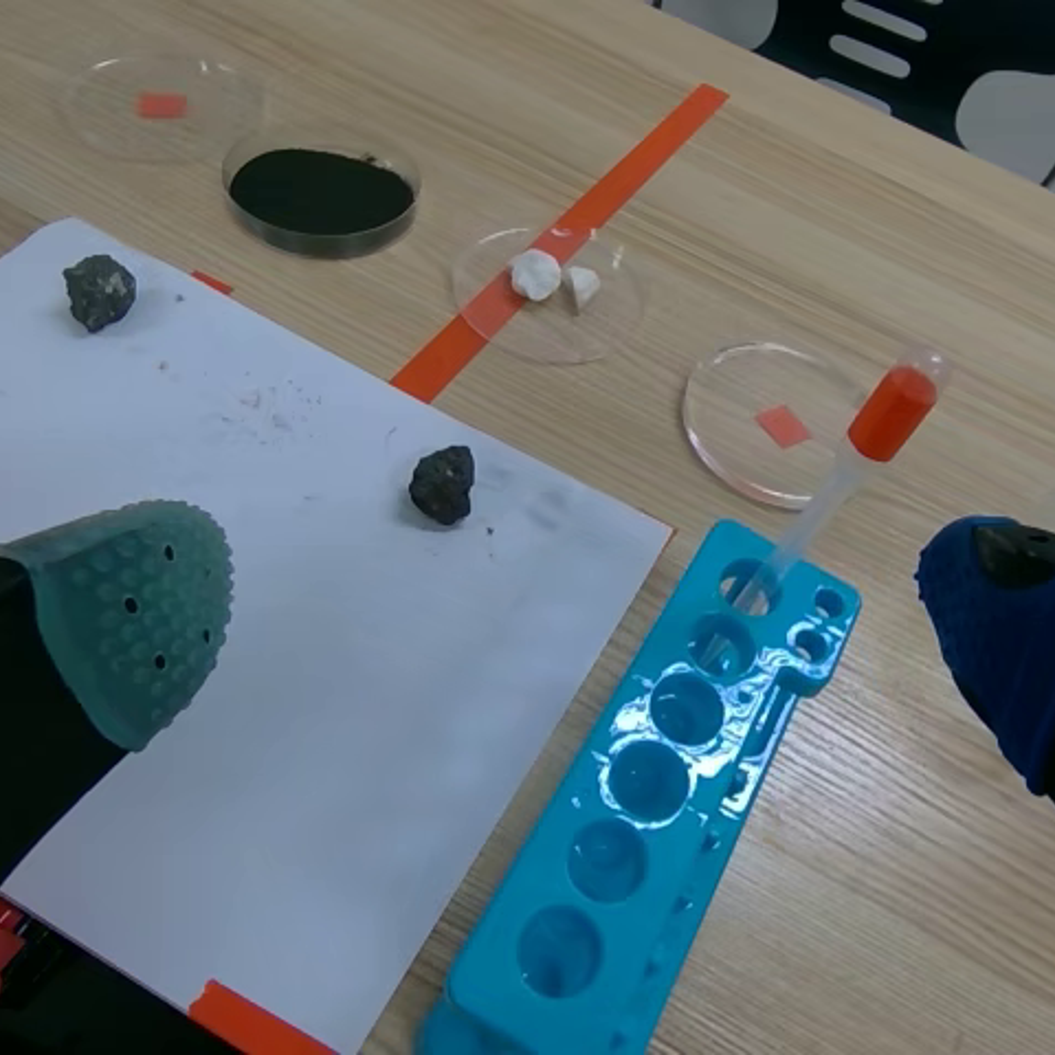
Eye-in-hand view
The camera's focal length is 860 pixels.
1cm of clearance, enough for the loose stone? Return a boolean.

False

Can you tell how far the loose stone is from the camera in cm?

33.2cm.

Estimate depth: the white paper sheet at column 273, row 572. [cm]

30.2cm.

